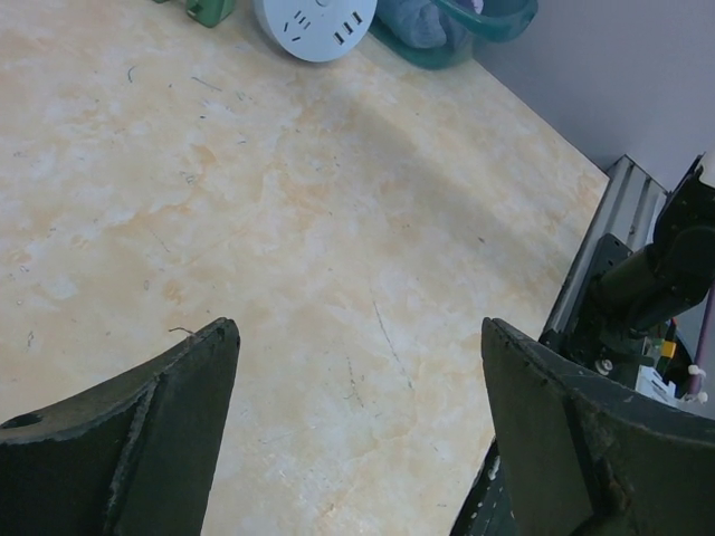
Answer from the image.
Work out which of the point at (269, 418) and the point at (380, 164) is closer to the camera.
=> The point at (269, 418).
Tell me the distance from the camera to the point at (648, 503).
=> 6.5 cm.
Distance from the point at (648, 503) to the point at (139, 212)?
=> 29.3 cm.
